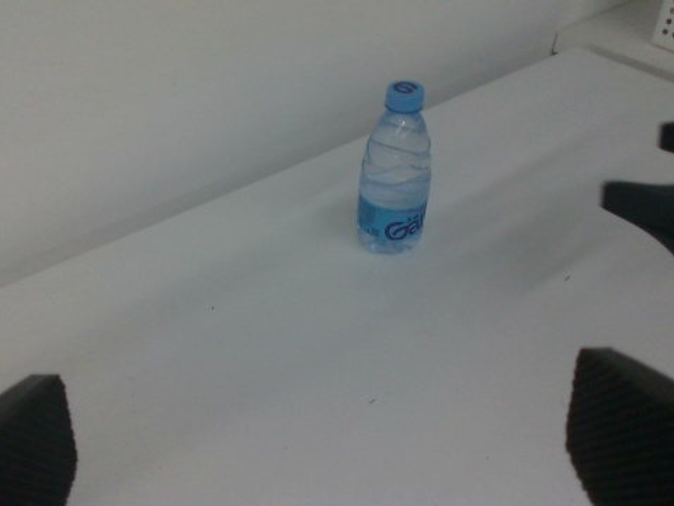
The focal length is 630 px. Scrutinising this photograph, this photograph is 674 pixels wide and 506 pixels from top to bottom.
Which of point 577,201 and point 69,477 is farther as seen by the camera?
point 577,201

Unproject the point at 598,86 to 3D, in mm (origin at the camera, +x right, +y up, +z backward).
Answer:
(343, 219, -862)

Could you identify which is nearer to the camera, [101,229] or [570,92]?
[101,229]

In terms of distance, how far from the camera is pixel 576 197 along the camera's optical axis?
0.688 meters

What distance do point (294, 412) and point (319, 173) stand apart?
1.033 feet

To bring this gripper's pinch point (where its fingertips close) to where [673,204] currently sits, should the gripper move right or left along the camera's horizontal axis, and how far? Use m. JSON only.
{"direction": "right", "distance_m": 0.227}

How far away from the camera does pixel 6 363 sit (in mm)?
521

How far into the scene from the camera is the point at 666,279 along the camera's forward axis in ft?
1.997

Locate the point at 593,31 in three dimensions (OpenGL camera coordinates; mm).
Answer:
(393, 340, -1008)

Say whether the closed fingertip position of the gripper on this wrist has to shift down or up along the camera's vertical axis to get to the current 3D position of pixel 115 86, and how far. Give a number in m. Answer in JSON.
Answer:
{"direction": "up", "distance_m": 0.188}

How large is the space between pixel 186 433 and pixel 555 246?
1.278 ft

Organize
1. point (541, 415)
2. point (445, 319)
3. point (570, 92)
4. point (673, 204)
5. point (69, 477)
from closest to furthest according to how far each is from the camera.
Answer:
point (69, 477) < point (673, 204) < point (541, 415) < point (445, 319) < point (570, 92)

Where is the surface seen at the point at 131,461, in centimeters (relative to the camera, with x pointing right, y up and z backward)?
(-15.1, -15.4, -46.1)

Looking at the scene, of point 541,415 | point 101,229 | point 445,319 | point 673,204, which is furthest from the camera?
point 101,229

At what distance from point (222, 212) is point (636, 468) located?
0.598 m

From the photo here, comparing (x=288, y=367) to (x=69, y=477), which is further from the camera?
(x=288, y=367)

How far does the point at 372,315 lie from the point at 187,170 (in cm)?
28.6

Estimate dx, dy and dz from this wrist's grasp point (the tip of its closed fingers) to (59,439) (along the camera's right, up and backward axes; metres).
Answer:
(-0.047, -0.004, 0.007)

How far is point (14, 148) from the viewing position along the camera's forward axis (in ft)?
1.870

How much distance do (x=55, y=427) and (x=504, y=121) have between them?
29.68 inches

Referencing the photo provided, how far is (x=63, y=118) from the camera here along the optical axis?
0.584m

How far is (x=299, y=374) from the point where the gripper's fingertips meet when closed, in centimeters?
40.9

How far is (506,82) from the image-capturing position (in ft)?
2.837

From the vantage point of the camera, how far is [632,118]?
80.6 cm

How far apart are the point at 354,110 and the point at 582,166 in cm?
27.6

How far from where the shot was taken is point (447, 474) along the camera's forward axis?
460mm

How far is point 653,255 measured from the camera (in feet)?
2.070
